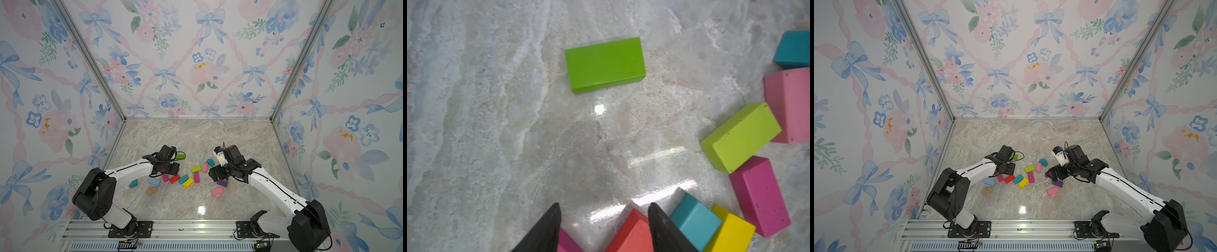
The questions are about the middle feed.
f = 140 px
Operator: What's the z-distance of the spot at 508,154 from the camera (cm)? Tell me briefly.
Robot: Its depth is about 11.9 centimetres.
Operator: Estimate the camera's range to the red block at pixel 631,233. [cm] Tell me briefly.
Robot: About 11.5 centimetres.
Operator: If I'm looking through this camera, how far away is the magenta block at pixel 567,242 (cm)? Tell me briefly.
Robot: Roughly 11.8 centimetres.
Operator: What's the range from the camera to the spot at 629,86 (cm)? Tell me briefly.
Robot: About 12.5 centimetres.
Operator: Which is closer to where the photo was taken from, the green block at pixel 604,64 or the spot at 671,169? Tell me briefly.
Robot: Pretty sure it's the green block at pixel 604,64.
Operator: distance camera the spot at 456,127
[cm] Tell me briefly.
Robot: The spot at 456,127 sits about 11.6 centimetres away.
